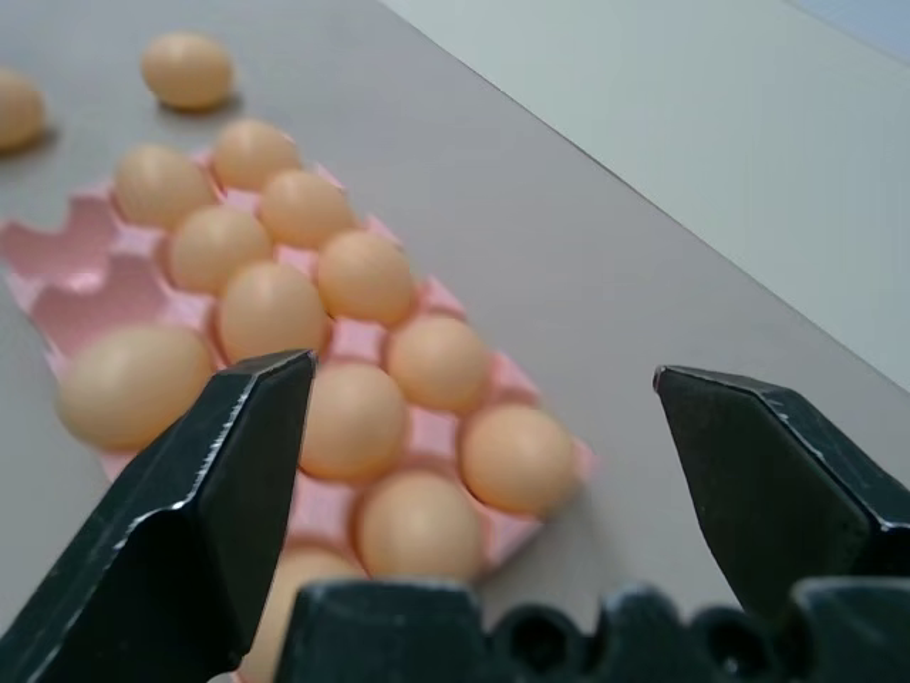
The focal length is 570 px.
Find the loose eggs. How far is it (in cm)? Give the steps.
Location: (189, 69)
Edge pixels: (141, 72), (233, 72)
Size in pixels = 233 - 141 = 92 px
True size ≈ 5.2 cm
Distance = focal length · true size / size in pixels = 570 · 5.2 / 92 = 32.2 cm
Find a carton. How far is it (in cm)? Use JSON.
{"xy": [43, 249], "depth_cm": 24.4}
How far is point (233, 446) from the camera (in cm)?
6.5
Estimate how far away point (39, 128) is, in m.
0.304
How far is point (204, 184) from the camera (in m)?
0.258
